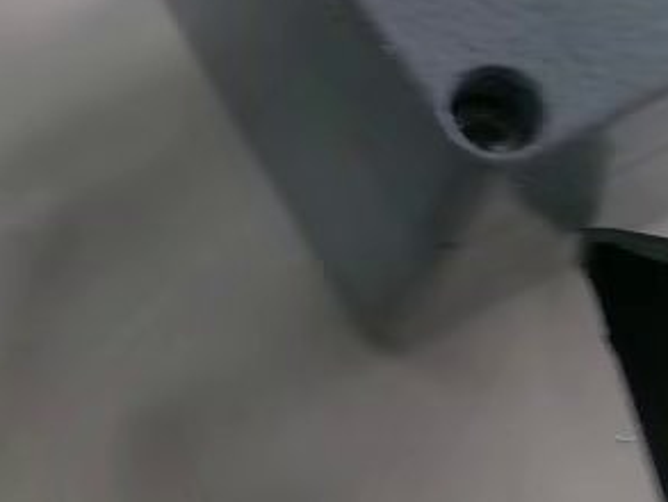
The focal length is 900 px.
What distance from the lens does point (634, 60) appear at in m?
0.075

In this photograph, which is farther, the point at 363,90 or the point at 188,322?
the point at 188,322

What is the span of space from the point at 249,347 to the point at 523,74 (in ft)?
0.194

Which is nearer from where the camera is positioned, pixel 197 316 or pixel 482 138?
pixel 482 138

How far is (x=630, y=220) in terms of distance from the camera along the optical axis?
0.113 metres

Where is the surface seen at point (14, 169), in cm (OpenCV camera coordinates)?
(-4.7, -1.2, 12.5)

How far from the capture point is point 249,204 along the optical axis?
0.128m

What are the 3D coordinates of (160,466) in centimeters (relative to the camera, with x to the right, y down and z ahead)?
(-2.2, 2.7, 11.1)

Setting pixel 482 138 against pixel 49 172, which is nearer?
pixel 482 138

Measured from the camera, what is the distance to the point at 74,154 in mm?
127

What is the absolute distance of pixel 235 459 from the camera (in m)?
0.113

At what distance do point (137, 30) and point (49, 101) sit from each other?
0.018m

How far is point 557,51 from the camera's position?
7.5cm

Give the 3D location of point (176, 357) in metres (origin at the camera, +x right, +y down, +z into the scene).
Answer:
(-0.021, 0.014, 0.117)

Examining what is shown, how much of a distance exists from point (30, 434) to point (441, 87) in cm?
6.9

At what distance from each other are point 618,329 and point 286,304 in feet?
0.143

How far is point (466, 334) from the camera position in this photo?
0.391 ft

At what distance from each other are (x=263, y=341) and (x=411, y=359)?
0.019 m

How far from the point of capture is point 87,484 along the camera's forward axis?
108mm

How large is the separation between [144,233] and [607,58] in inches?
2.74

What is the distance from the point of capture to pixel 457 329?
120 millimetres
